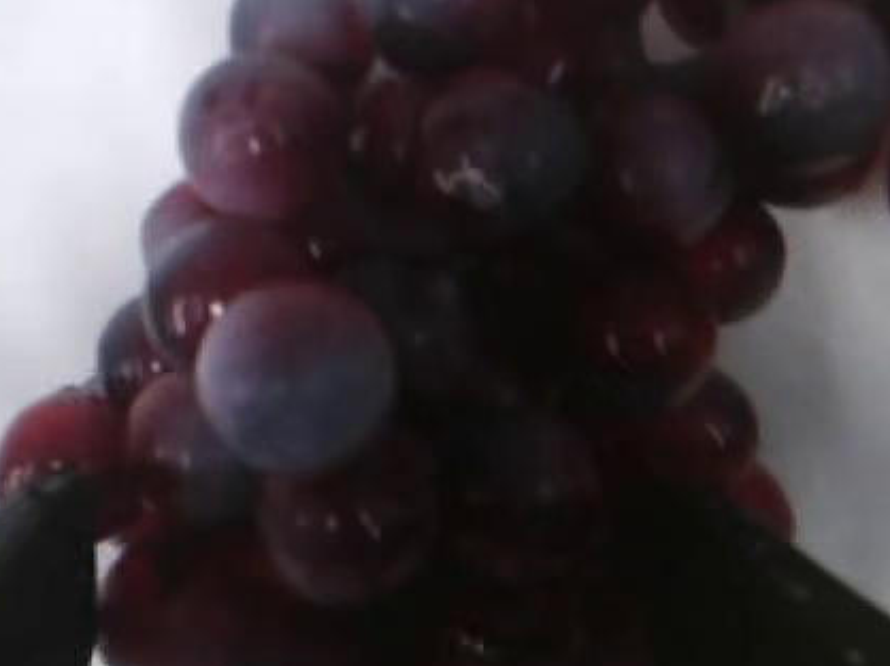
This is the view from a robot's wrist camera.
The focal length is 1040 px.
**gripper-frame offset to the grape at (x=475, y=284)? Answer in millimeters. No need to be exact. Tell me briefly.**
Head 12 mm to the right, 30 mm up and 9 mm forward.

